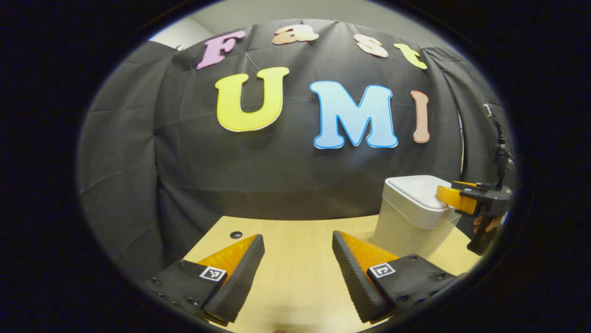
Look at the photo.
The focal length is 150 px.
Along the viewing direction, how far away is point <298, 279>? 13.2 inches
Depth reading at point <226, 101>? 22.0 inches
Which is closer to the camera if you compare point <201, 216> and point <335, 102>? point <335, 102>
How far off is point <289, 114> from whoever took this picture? 22.3 inches
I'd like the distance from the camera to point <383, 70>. 18.9 inches
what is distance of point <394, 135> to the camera 21.6 inches
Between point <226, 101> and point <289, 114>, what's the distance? 12.1 inches
